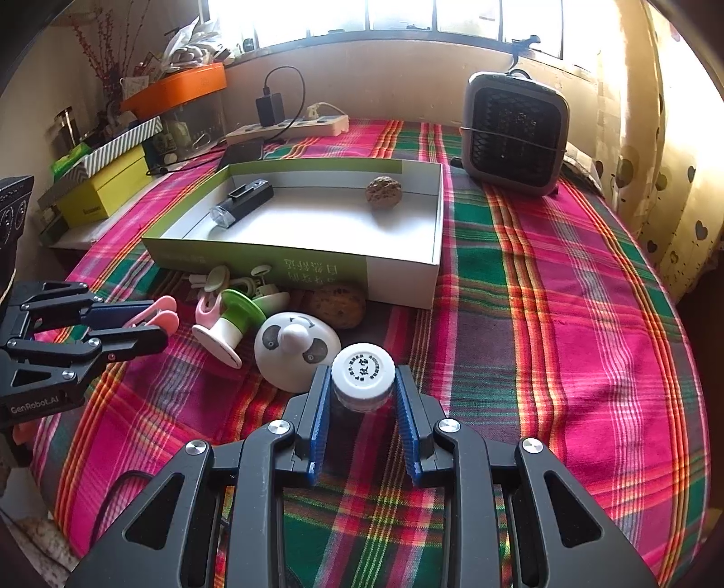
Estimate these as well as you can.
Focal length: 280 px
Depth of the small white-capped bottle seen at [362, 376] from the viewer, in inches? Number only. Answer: 4.4
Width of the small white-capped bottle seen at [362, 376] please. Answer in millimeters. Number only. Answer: 26
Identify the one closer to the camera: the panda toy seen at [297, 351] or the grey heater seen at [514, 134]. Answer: panda toy
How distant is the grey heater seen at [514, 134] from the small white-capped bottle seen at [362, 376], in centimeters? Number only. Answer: 27.4
